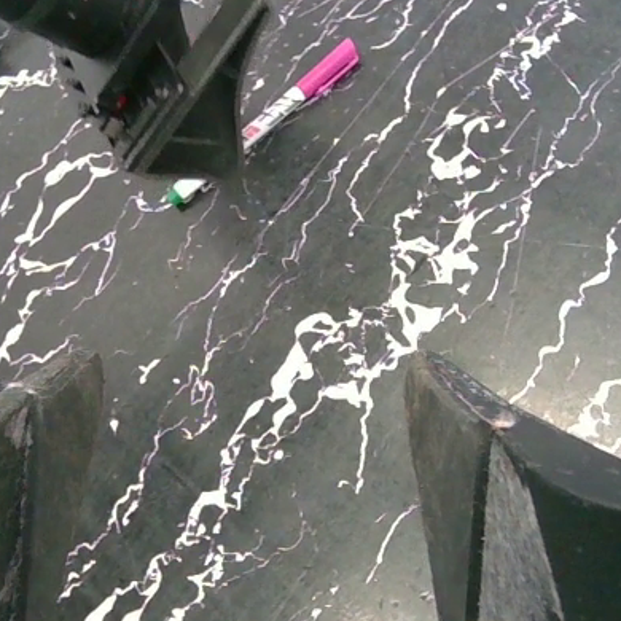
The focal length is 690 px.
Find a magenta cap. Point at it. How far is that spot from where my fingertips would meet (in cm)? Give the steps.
Where the fingertips would meet: pixel (249, 364), depth ~ 14.9 cm
Magenta cap: pixel (338, 64), depth ~ 39.9 cm
Ahead = object depth - fingertip depth = 39.9 - 14.9 = 25.0 cm
Right of the fingertips ~ 3.8 cm
Down from the fingertips ~ -14.4 cm
Straight-line distance = sqrt(ahead**2 + right**2 + down**2) = sqrt(25.0**2 + 3.8**2 + (-14.4)**2) = 29.1 cm
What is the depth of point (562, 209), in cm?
33.4
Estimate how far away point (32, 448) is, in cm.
11.0
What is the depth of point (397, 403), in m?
0.329
